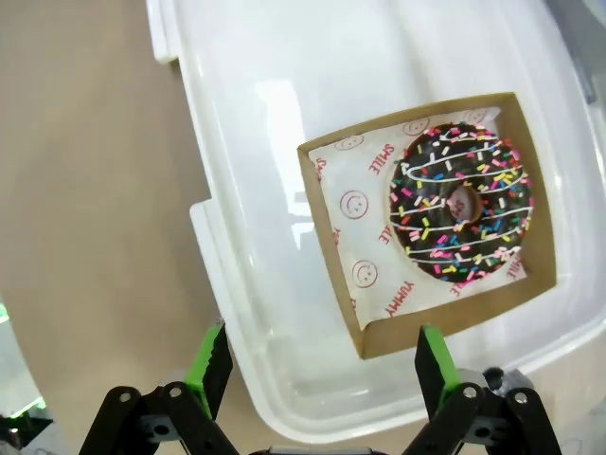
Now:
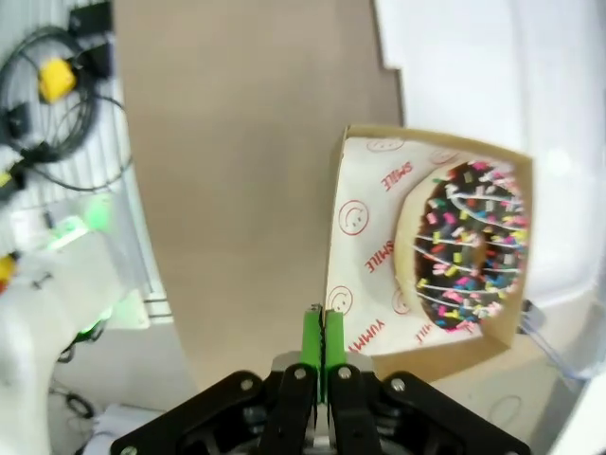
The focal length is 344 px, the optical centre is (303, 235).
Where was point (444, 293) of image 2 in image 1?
moved
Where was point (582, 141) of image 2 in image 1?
[536, 79]
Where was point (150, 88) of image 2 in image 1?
out of view
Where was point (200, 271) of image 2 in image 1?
[50, 355]
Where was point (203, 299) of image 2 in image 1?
[61, 386]
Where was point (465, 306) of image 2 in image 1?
moved
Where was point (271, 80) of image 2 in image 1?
[65, 127]
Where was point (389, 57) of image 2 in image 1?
[156, 49]
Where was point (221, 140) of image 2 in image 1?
[35, 206]
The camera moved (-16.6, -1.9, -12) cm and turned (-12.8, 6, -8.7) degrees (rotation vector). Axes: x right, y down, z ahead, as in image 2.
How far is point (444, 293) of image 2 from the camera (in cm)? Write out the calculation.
Match in image 1: it moved, so can't triangulate
Depth ≈ 15.9 cm
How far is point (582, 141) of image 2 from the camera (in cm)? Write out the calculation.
Match in image 1: (536, 79)
Lens distortion: too large to triangulate
Depth ≈ 30.6 cm
